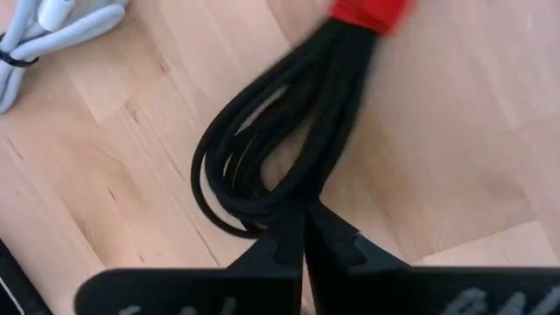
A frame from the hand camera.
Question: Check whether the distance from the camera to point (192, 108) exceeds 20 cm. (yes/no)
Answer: no

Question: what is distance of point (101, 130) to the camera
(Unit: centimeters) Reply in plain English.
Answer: Point (101, 130) is at a depth of 13.0 cm.

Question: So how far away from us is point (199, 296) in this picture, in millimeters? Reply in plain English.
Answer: Point (199, 296) has a depth from the camera of 34 mm.

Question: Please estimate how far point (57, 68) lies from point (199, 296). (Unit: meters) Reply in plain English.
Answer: Straight-line distance, point (57, 68) to point (199, 296): 0.142 m.

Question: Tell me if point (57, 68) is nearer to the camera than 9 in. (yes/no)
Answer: yes

